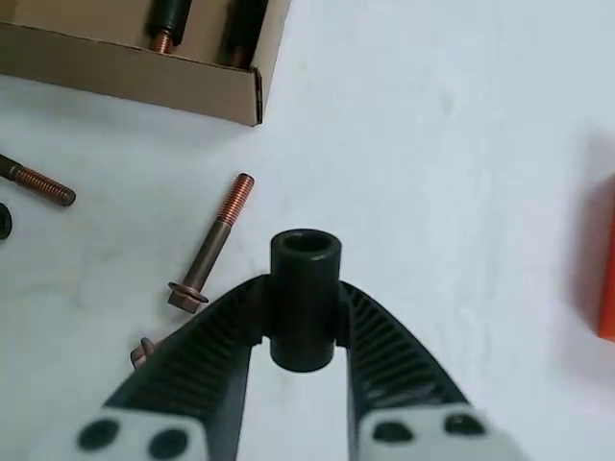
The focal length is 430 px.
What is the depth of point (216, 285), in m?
0.22
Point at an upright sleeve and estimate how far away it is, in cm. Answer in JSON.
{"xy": [307, 255], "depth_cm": 11.9}
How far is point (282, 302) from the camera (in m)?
0.12
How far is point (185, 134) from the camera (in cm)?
23.4
